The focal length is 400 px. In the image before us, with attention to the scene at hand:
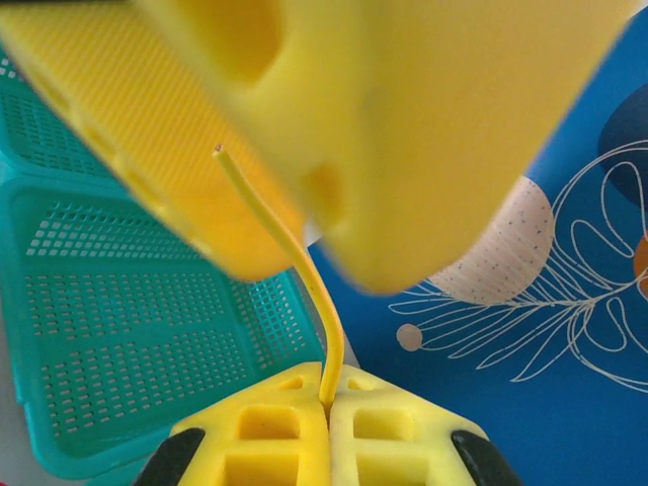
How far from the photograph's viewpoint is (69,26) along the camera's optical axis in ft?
0.231

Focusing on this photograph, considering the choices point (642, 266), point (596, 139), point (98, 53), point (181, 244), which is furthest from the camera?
point (181, 244)

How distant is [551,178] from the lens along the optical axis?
1.449ft

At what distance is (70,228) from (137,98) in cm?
41.4

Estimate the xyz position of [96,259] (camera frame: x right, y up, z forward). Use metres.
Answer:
(-0.268, -0.020, 0.470)

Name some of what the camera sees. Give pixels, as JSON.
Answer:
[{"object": "yellow cable", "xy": [294, 258]}]

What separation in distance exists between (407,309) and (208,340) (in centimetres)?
27.2

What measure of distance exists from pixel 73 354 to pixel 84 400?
0.048 meters

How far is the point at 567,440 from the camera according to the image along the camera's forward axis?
0.416 metres

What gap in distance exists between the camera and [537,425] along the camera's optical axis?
1.420 ft

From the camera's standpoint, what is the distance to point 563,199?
43.3 centimetres

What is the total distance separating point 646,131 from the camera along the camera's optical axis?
39.7 centimetres

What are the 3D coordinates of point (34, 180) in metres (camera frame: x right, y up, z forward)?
(-0.264, 0.057, 0.362)

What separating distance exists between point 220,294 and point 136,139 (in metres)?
0.549

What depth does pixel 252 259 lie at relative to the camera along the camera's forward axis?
0.082 m

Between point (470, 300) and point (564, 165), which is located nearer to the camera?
point (564, 165)

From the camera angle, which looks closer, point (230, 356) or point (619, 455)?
point (619, 455)

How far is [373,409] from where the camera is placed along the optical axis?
72mm
